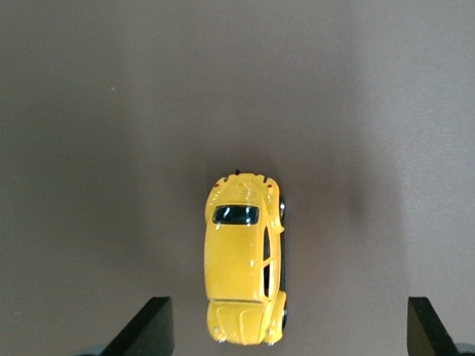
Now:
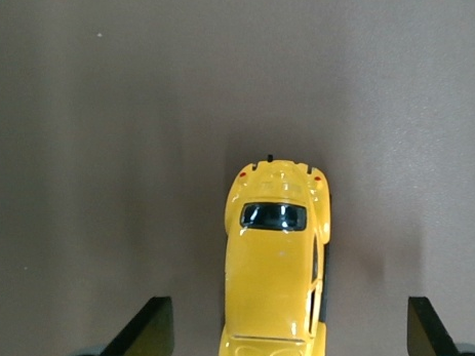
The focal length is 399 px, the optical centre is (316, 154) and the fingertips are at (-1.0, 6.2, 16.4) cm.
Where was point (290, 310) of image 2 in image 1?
[251, 280]
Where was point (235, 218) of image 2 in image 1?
[210, 217]
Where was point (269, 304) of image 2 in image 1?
[236, 276]
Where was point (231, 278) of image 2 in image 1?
[208, 260]
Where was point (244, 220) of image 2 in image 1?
[216, 218]
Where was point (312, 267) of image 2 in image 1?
[263, 249]
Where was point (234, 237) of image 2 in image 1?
[209, 231]
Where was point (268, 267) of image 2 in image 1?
[233, 250]
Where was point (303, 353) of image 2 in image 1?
[264, 312]
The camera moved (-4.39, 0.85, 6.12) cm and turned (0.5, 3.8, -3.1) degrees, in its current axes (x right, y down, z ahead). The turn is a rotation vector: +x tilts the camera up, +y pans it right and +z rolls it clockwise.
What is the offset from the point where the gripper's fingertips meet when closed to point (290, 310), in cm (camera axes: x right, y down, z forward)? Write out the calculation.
In image 1: (251, 280)
Lens distortion: small
With the camera's turn undone = (251, 280) rotated by (-0.5, -3.8, 3.1) degrees = (216, 281)
Parallax in x = 216 − 290 = -74 px
Pixels from centre = 216 − 316 = -100 px
Depth = (focal length × move right − pixels from centre × move ahead) ÷ parallax = (399 × (-4.39) − (-100) × 6.12) ÷ (-74) = (-1751.61 − (-612)) ÷ (-74) = -1139.61 ÷ (-74) = 15.4 cm
Right of the camera = (x − centre x) × depth ÷ focal length = (290 − 316) × 15.4 ÷ 399 = -1.0 cm
Down from the camera = (y − centre y) × depth ÷ focal length = (310 − 154) × 15.4 ÷ 399 = 6.0 cm
Offset = (right, down, depth) − fingertips = (-1.0, 6.0, 15.4) − (-1.0, 6.2, 16.4) = (0.0, -0.2, -1.0) cm
If I closed now, would that point be between the fingertips? yes
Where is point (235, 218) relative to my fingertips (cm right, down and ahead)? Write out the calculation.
In image 1: (210, 217)
Lens distortion: small
With the camera's turn undone = (210, 217) rotated by (-0.5, -3.8, 3.1) degrees = (178, 215)
Parallax in x = 178 − 235 = -57 px
Pixels from centre = 178 − 316 = -138 px
Depth = (focal length × move right − pixels from centre × move ahead) ÷ parallax = (399 × (-4.39) − (-138) × 6.12) ÷ (-57) = (-1751.61 − (-844.56)) ÷ (-57) = -907.05 ÷ (-57) = 15.9 cm
Right of the camera = (x − centre x) × depth ÷ focal length = (235 − 316) × 15.9 ÷ 399 = -3.2 cm
Down from the camera = (y − centre y) × depth ÷ focal length = (218 − 154) × 15.9 ÷ 399 = 2.6 cm
Offset = (right, down, depth) − fingertips = (-3.2, 2.6, 15.9) − (-1.0, 6.2, 16.4) = (-2.2, -3.6, -0.5) cm
If I closed now, would that point be between the fingertips? no
